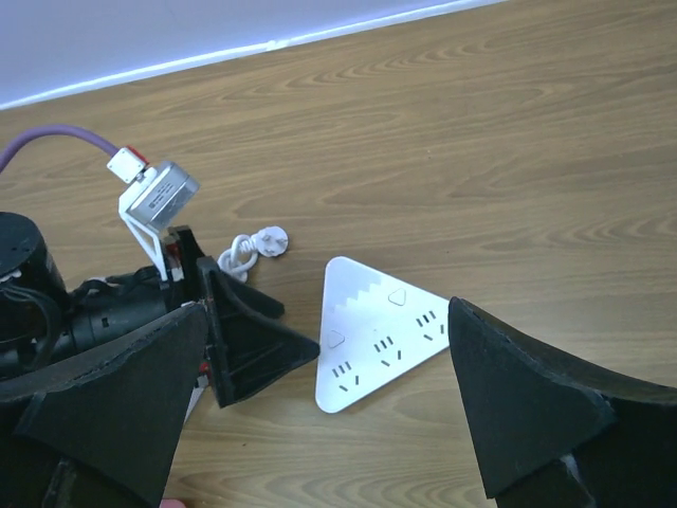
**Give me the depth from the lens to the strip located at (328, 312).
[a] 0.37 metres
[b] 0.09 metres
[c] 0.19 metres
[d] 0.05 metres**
a

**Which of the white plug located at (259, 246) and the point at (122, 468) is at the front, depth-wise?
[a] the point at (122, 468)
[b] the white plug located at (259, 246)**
a

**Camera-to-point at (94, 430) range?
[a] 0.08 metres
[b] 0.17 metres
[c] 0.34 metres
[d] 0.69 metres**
a

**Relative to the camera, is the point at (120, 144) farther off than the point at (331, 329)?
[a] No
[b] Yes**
b

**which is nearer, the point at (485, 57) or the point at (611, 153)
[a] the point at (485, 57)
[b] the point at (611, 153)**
b

